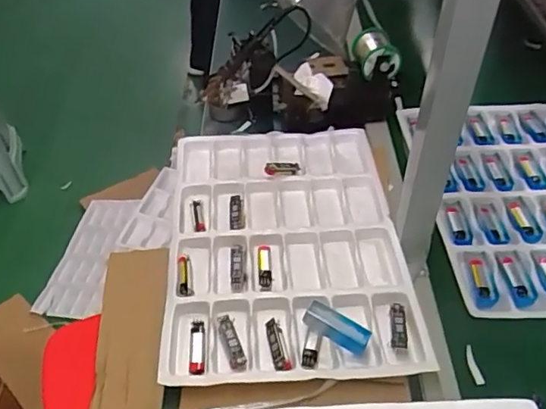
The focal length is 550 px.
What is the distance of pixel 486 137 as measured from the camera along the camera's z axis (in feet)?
3.111

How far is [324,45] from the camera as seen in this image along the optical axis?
1.043 m

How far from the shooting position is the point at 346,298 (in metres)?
0.696

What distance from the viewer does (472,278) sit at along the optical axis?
29.08 inches

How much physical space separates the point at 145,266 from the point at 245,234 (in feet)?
1.553

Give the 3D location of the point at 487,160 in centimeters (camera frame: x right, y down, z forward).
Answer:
(34.4, -7.0, 90.1)

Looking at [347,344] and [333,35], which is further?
[333,35]

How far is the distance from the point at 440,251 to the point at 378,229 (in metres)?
0.087

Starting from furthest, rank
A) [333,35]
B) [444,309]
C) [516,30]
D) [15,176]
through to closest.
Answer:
1. [15,176]
2. [516,30]
3. [333,35]
4. [444,309]

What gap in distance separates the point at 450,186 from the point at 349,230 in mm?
197

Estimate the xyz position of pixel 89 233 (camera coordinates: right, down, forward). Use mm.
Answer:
(-601, 96, 1783)

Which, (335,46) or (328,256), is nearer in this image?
(328,256)

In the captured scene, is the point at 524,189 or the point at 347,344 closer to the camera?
the point at 347,344

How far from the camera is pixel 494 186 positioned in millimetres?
861

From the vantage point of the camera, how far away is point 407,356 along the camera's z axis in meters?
0.646

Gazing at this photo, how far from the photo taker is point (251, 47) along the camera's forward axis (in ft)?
2.778

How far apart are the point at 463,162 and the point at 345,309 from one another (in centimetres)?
35.3

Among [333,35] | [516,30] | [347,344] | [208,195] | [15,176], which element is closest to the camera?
[347,344]

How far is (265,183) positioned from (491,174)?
0.357 m

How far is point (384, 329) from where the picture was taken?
26.98 inches

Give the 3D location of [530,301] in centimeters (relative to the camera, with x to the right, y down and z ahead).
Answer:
(32.5, 12.4, 70.6)

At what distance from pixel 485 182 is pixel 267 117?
391mm

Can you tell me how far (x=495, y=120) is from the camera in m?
0.993
